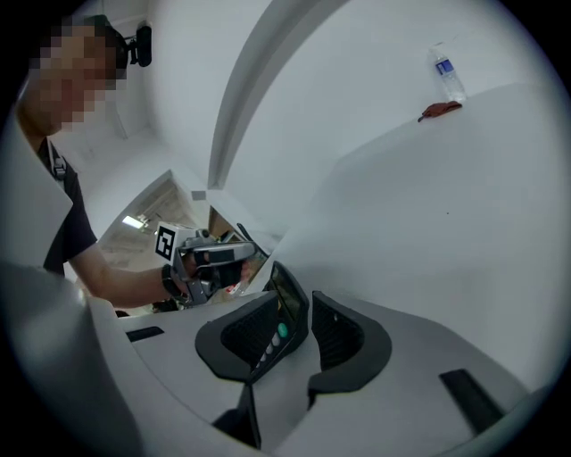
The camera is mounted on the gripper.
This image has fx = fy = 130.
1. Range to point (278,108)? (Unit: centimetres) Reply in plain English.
The depth of point (278,108) is 52.7 centimetres.
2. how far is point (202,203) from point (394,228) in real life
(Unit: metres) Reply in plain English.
distance from point (394,228) to point (202,203) is roughly 2.612 metres
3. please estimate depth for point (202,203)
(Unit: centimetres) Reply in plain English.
The estimated depth of point (202,203) from the camera is 213.6 centimetres.
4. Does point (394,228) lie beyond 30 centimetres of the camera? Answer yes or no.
No.
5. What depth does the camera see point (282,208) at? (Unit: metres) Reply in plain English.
The distance between the lens and point (282,208) is 1.122 metres.
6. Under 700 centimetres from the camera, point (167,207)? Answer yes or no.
Yes.
